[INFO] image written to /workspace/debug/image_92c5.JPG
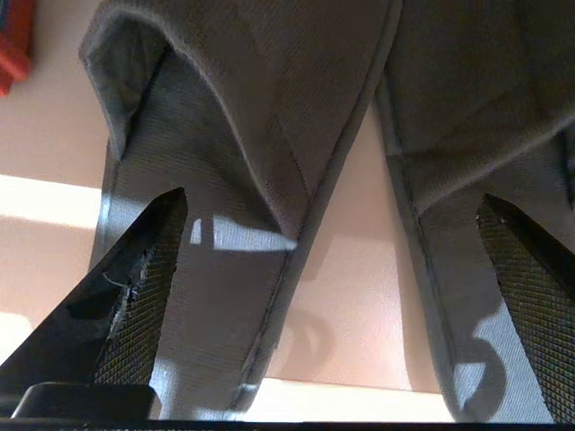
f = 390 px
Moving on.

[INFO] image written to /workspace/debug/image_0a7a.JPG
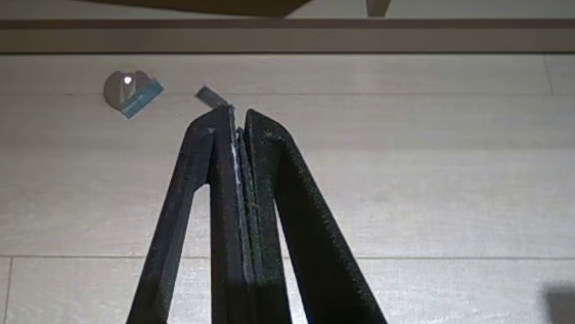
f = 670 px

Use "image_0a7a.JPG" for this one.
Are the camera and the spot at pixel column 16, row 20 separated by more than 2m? No
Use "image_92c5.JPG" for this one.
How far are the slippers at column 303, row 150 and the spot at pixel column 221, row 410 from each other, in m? It comes to 0.114m.
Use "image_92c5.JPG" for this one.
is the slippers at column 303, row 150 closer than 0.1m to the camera No
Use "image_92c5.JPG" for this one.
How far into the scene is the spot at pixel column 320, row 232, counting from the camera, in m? Approximately 0.173m.
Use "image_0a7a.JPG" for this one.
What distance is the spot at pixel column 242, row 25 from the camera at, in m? That's 0.754m.
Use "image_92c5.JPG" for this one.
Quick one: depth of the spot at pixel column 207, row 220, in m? Maybe 0.161m.
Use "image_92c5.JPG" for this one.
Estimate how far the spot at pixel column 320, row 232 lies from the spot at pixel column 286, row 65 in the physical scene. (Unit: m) Approximately 0.072m.
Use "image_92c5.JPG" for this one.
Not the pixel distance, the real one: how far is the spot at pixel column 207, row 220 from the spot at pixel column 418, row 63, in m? Roughly 0.118m in a straight line.
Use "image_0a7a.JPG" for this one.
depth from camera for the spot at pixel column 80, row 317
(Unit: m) Around 0.671m.
